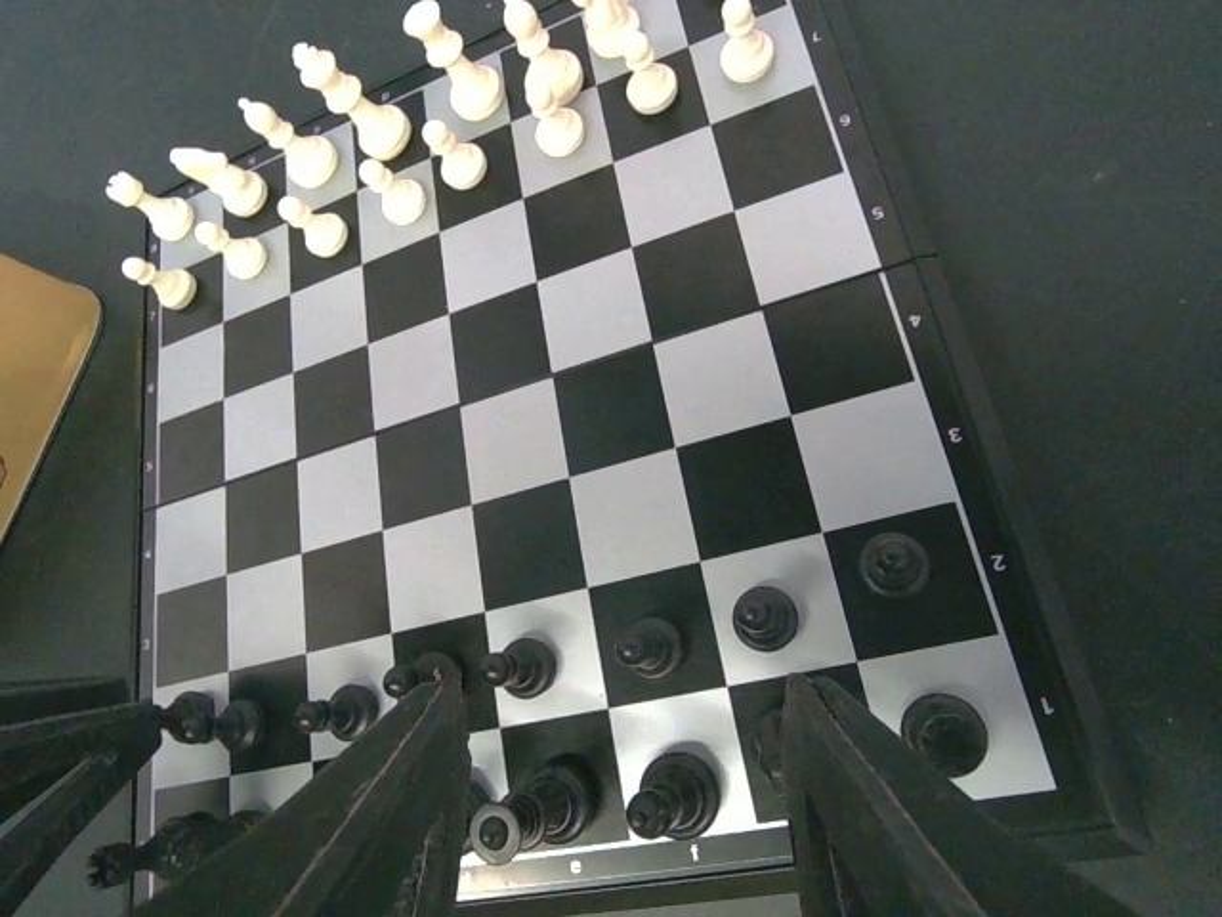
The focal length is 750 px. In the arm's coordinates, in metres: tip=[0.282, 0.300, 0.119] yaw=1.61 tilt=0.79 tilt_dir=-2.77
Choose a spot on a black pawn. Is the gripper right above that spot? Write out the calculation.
Black pawn: at (766, 612)
Where the gripper would land: (746, 701)
Offset right in the image ~ 0.007 m
Offset up in the image ~ 0.021 m
Image right, in the arm's axes = (cos(yaw), sin(yaw)) = (cos(1.61), sin(1.61)) = (-0.039, 0.999)
Image up, in the arm's axes = (-sin(yaw), cos(yaw)) = (-0.999, -0.039)
Move = offset right * image right + offset up * image up = 0.007 * (-0.039, 0.999) + 0.021 * (-0.999, -0.039) = (-0.021, 0.006) m
Target = tip + move = (0.282, 0.300) + (-0.021, 0.006) = (0.261, 0.306) m
Length of the move = sqrt((-0.021)**2 + 0.006**2) = 0.022 m
Lined up (within 0.02 m)? 0.022 >= 0.02, so no
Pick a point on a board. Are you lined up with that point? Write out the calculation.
Board: at (652, 371)
Where the gripper would land: (746, 701)
Offset right in the image ~ -0.023 m
Offset up in the image ~ 0.088 m
Image right, in the arm's axes = (cos(yaw), sin(yaw)) = (cos(1.61), sin(1.61)) = (-0.039, 0.999)
Image up, in the arm's axes = (-sin(yaw), cos(yaw)) = (-0.999, -0.039)
Move = offset right * image right + offset up * image up = -0.023 * (-0.039, 0.999) + 0.088 * (-0.999, -0.039) = (-0.087, -0.026) m
Target = tip + move = (0.282, 0.300) + (-0.087, -0.026) = (0.195, 0.274) m
Length of the move = sqrt((-0.087)**2 + (-0.026)**2) = 0.091 m
Lined up (within 0.02 m)? 0.091 >= 0.02, so no
